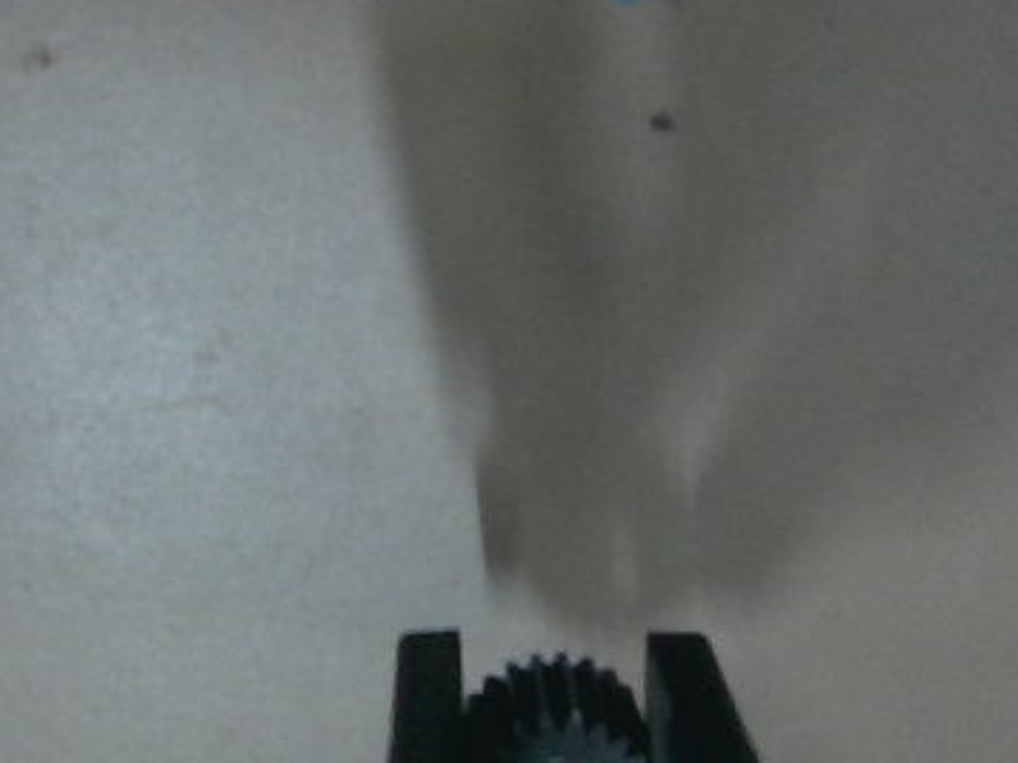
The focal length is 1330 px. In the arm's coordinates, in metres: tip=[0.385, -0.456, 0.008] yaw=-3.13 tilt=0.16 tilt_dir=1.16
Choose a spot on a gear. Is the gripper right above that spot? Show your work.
Gear: pixel (553, 724)
Going straight down, the gripper lands at: (552, 715)
Gap right in the picture ≈ 0.000 m
Gap up in the picture ≈ 0.009 m
Picture right, in the arm's axes = (cos(yaw), sin(yaw)) = (cos(-3.13), sin(-3.13)) = (-1.000, -0.012)
Picture up, in the arm's axes = (-sin(yaw), cos(yaw)) = (0.012, -1.000)
Move = gap right × picture right + gap up × picture up = 0.000 × (-1.000, -0.012) + 0.009 × (0.012, -1.000) = (0.000, -0.009) m
New position = tip + move = (0.385, -0.456) + (0.000, -0.009) = (0.385, -0.465) m
Length of the move = √(0.000² + (-0.009)²) = 0.009 m
Lined up (within 0.02 m)? 0.009 < 0.02, so yes
